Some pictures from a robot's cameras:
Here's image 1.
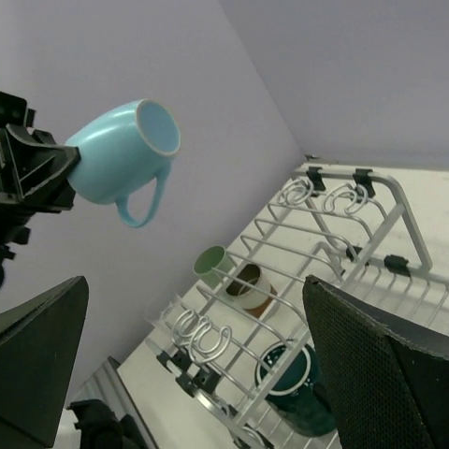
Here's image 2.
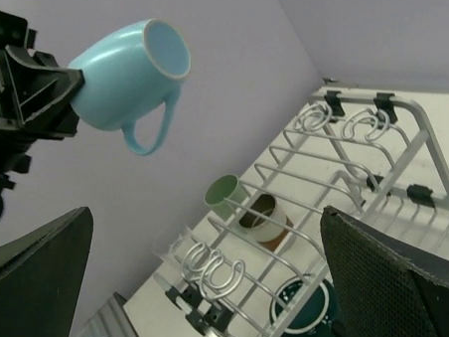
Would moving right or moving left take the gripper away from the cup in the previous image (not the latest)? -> Left
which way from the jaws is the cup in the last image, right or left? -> Right
